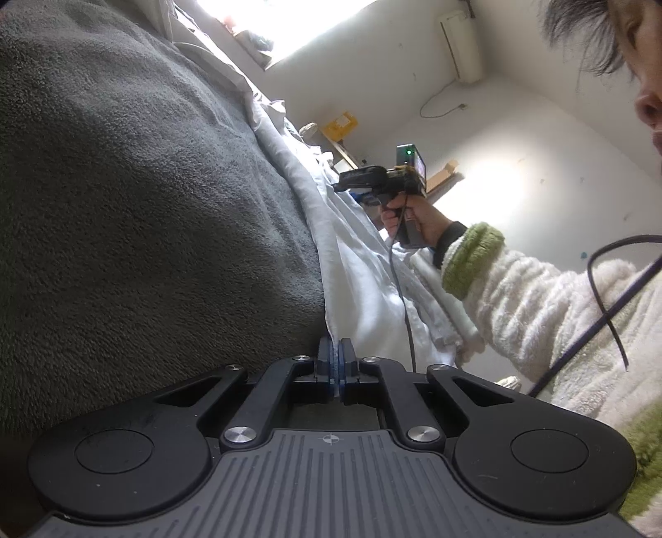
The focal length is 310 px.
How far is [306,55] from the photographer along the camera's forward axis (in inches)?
75.76

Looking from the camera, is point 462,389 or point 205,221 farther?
point 205,221

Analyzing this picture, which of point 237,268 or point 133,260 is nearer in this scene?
point 133,260

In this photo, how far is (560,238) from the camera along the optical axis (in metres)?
1.677

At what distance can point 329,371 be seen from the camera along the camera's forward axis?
108 mm

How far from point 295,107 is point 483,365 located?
2299 mm

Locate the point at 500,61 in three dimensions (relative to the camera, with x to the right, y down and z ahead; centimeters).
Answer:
(163.4, -207.2, 217.9)

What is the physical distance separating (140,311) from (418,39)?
299.3cm

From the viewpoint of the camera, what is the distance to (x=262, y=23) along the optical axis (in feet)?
6.866

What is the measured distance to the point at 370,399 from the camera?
99 millimetres

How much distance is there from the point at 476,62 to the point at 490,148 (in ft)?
3.342

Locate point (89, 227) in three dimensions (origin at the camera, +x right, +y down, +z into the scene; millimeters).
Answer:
(-81, -16, 79)

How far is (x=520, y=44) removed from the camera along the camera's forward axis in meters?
1.781

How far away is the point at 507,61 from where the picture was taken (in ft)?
6.922

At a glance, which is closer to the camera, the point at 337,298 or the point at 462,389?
the point at 462,389

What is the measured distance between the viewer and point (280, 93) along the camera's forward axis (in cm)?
209.1

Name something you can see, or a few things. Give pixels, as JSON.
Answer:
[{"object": "cable", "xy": [606, 320]}, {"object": "shirt", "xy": [364, 282]}]

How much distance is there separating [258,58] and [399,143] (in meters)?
1.437
